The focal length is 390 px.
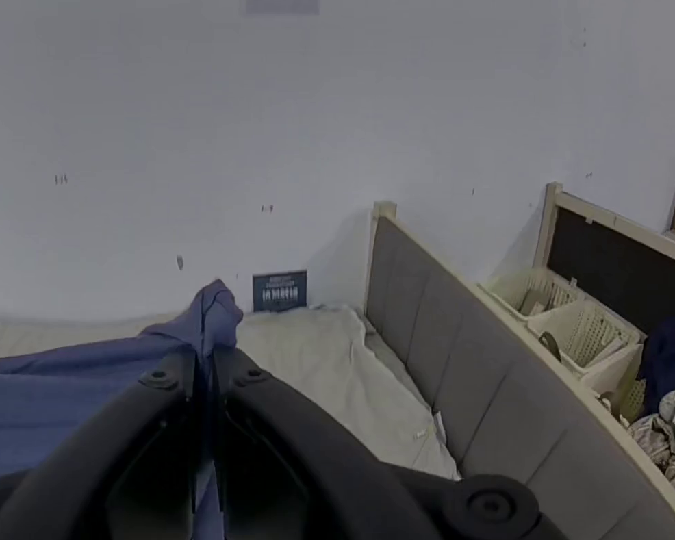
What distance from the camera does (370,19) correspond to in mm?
968

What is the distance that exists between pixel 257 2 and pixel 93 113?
1.810 feet

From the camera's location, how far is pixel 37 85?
73.8 centimetres

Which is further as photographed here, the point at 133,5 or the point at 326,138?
the point at 326,138

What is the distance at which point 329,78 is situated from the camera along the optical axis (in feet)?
3.304

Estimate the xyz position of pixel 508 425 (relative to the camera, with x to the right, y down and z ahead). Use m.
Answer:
(0.294, 0.261, 0.600)

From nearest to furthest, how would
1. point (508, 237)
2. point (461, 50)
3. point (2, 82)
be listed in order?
point (2, 82) < point (461, 50) < point (508, 237)

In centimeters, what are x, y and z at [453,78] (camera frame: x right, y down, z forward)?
(40.4, -57.2, 112.9)

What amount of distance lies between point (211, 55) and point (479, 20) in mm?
885

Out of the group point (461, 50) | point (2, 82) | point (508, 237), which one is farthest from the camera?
point (508, 237)

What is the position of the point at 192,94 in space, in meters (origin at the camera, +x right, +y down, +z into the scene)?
(-0.372, -0.465, 0.903)

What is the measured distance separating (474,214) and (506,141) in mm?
284

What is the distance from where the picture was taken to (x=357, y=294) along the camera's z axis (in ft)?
4.422

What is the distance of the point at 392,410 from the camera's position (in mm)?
854

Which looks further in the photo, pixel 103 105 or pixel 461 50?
pixel 461 50

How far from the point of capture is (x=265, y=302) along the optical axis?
1.252 metres

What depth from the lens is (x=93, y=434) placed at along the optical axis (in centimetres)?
6.2

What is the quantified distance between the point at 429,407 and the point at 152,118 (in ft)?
3.253

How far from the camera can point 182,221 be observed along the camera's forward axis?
1050 mm

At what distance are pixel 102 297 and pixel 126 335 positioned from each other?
0.546 ft

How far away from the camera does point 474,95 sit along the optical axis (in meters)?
1.179

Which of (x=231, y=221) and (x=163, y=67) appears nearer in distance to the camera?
(x=163, y=67)

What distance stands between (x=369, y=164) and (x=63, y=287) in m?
1.038
